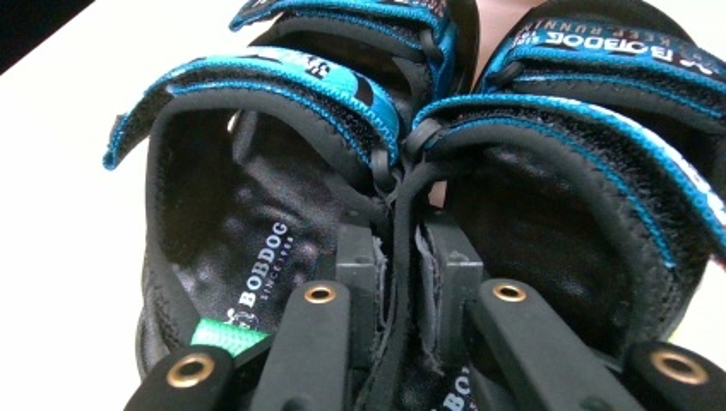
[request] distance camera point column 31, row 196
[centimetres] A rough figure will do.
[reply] Point column 31, row 196 lies at roughly 26 centimetres from the camera.
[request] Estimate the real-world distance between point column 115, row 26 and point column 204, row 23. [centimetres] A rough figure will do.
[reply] The actual distance between point column 115, row 26 and point column 204, row 23 is close to 9 centimetres.
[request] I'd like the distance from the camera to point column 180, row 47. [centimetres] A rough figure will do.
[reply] In this image, the depth of point column 180, row 47 is roughly 32 centimetres.
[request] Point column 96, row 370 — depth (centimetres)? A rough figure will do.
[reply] In this image, the depth of point column 96, row 370 is roughly 20 centimetres.
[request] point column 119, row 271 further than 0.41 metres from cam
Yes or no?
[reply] no
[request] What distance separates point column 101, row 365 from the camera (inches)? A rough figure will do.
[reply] The z-distance from the camera to point column 101, row 365 is 8 inches.
